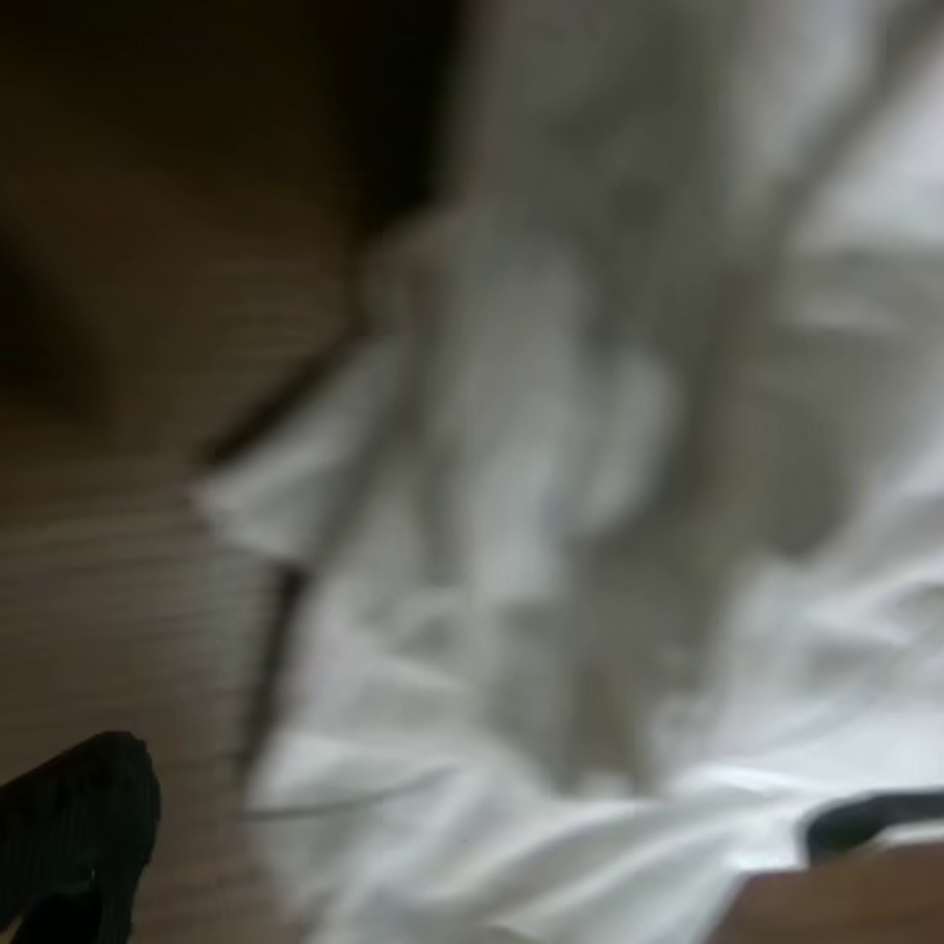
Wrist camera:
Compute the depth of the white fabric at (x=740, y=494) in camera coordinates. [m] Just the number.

0.112

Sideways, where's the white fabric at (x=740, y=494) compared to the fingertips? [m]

0.025 to the right

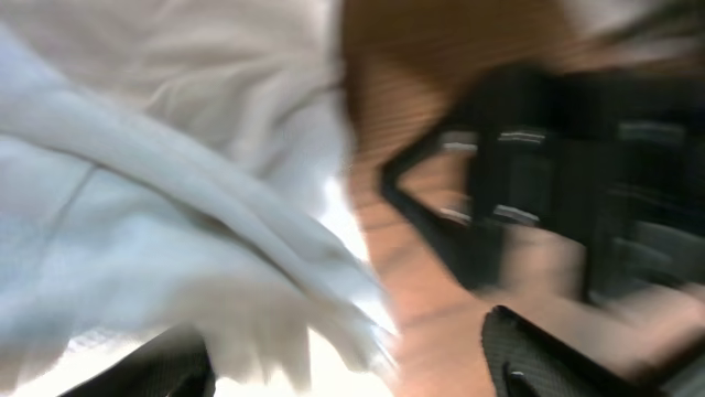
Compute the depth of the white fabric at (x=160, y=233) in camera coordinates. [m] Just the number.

0.166

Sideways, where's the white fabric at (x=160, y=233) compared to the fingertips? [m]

0.090 to the left

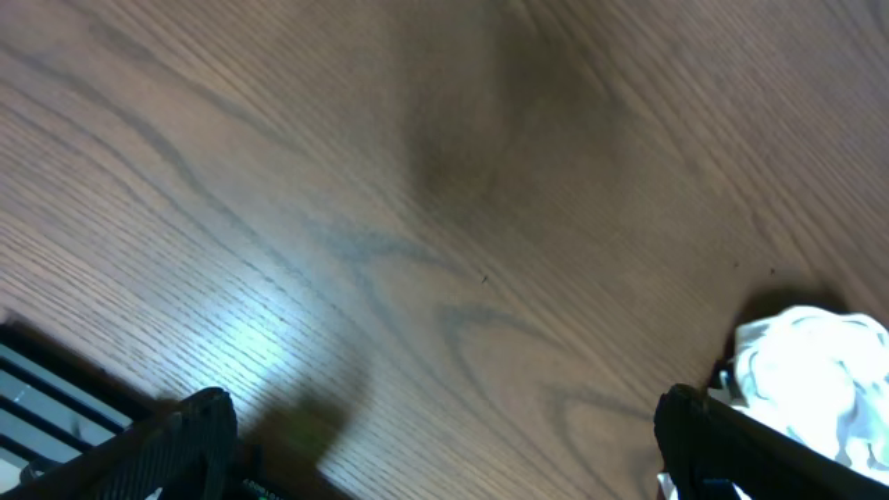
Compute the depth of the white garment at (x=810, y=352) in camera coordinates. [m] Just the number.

0.365

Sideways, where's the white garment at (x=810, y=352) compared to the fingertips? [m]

0.297 to the right

